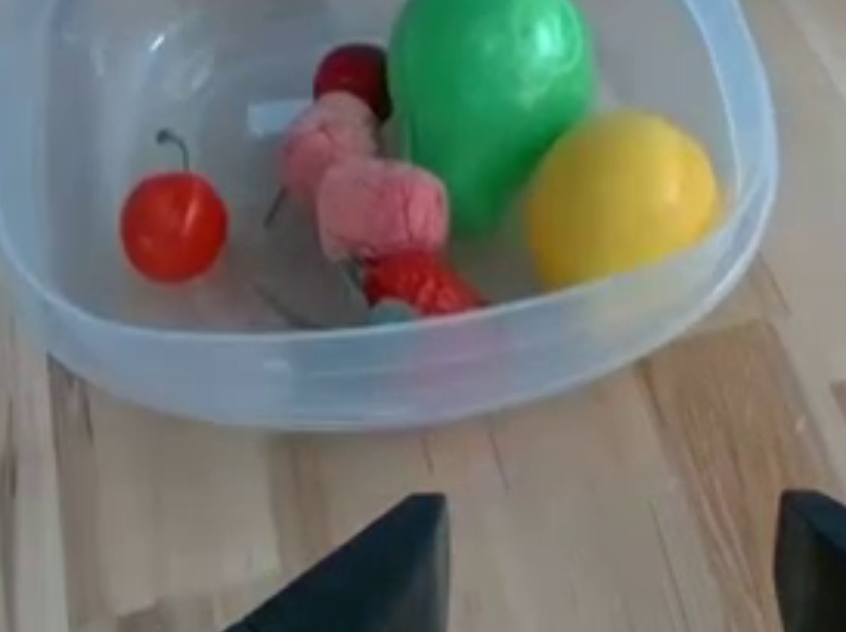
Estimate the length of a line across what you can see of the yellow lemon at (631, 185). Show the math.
Actual span ≈ 4.2 cm
Edge pixels: (524, 221), (706, 161)
Span in pixels = √((706 - 524)² + (221 - 161)²) = 192 px
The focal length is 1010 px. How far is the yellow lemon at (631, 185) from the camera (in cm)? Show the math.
Distance = focal length × actual span / span in pixels = 1010 × 4.2 / 192 = 22.1 cm
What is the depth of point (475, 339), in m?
0.19
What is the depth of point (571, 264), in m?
0.22
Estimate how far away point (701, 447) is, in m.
0.23
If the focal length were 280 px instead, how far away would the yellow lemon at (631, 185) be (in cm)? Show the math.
Distance = focal length × actual span / span in pixels = 280 × 4.2 / 192 = 6.1 cm
